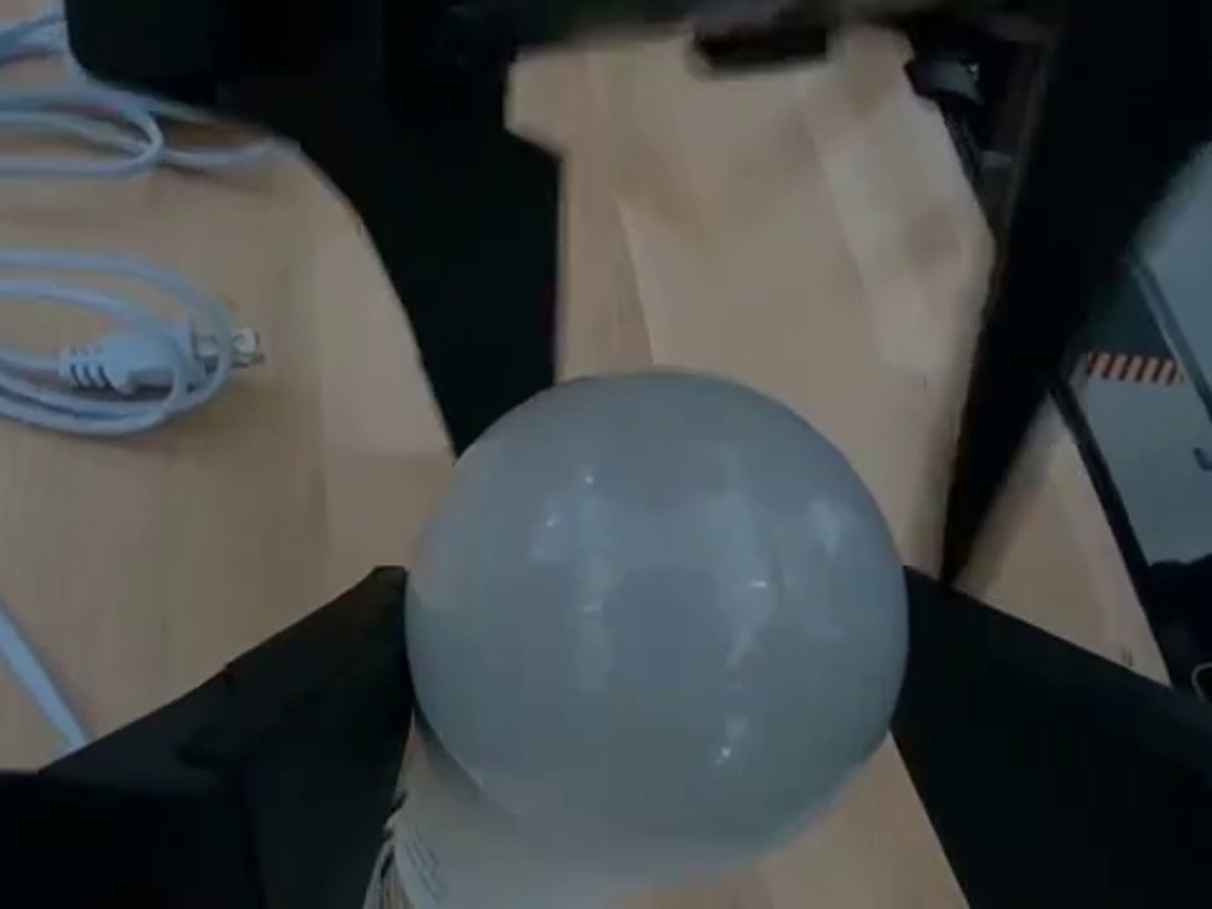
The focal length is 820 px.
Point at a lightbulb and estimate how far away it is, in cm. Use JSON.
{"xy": [655, 594], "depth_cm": 7.9}
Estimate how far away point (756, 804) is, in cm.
7.9
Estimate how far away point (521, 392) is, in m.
0.124
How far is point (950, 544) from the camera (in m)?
0.099
